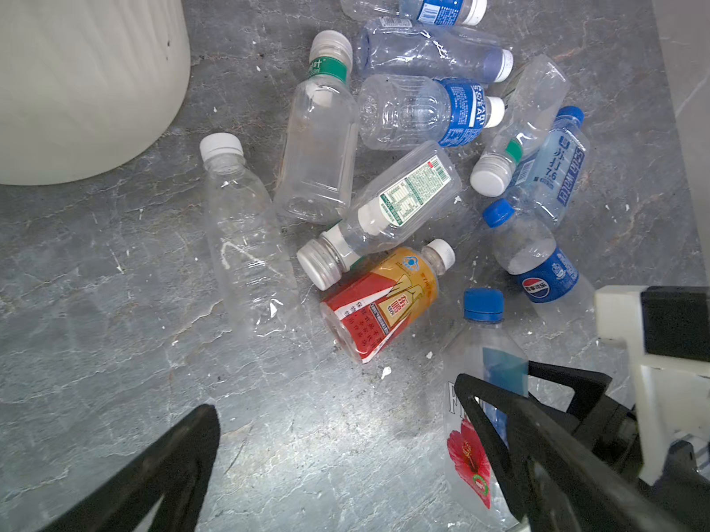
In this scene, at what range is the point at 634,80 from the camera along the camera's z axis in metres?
0.47

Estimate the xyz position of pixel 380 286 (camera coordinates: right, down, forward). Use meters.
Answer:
(0.022, 0.015, 0.247)

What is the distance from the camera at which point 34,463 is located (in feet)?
0.72

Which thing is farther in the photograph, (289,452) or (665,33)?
(665,33)

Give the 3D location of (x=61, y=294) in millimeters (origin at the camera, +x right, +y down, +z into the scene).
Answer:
(-217, 19, 229)

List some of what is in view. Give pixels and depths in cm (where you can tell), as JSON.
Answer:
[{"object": "red flower label", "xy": [469, 451], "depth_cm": 23.0}, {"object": "Pepsi bottle", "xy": [538, 267], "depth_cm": 31.2}, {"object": "flattened clear bottle", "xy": [243, 240]}]

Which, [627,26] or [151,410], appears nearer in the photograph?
[151,410]

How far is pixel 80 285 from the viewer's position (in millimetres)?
233

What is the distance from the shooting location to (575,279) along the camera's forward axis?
0.31 m

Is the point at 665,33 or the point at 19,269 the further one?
the point at 665,33

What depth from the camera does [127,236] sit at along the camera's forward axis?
0.24m

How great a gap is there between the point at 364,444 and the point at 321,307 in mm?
135

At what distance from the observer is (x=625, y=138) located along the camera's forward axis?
0.46 m

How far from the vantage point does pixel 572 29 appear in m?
0.43

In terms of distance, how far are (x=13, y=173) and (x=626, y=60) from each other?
0.78 metres

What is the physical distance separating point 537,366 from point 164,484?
0.828ft

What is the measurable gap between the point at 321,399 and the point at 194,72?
30.0 centimetres

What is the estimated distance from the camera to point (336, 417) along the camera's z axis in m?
0.29
